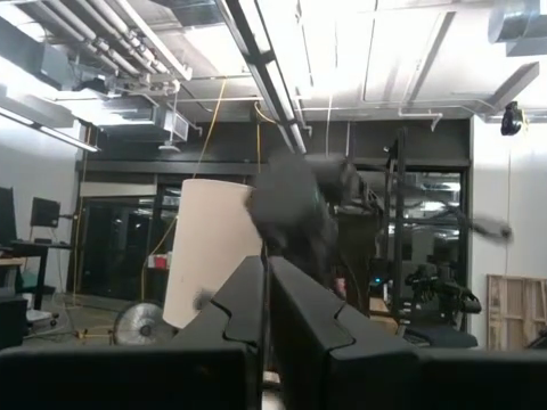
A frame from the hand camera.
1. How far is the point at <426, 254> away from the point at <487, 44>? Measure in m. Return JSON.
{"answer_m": 2.5}
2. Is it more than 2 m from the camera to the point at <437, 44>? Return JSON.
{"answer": true}
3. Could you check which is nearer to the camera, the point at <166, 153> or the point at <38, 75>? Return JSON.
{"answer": "point at <38, 75>"}
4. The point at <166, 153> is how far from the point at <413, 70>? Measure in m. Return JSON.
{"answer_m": 3.4}
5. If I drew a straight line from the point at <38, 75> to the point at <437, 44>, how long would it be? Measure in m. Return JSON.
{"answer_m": 3.9}
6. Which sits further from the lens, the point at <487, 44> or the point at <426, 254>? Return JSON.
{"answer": "point at <426, 254>"}
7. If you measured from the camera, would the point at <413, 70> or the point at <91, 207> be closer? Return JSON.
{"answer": "point at <413, 70>"}
